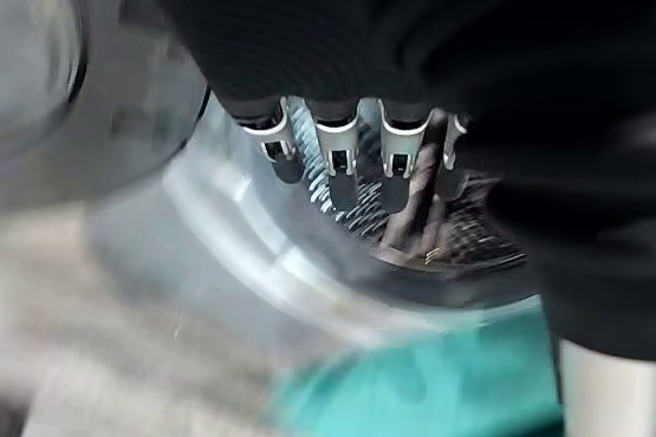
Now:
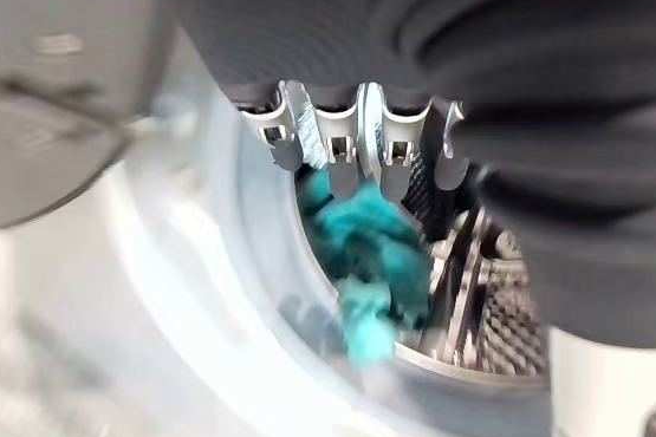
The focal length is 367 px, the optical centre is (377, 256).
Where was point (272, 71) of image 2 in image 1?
on the gripper
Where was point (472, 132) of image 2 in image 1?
on the gripper
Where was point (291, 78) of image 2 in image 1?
on the gripper
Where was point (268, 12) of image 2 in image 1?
on the gripper
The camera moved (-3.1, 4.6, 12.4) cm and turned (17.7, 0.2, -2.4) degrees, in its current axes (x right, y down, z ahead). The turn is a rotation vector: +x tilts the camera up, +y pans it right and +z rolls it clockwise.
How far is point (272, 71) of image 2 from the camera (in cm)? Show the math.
Same point in image 1: it moves with the camera, so can't triangulate
Depth ≈ 7.6 cm
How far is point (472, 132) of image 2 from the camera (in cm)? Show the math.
Same point in image 1: it moves with the camera, so can't triangulate
Depth ≈ 6.7 cm
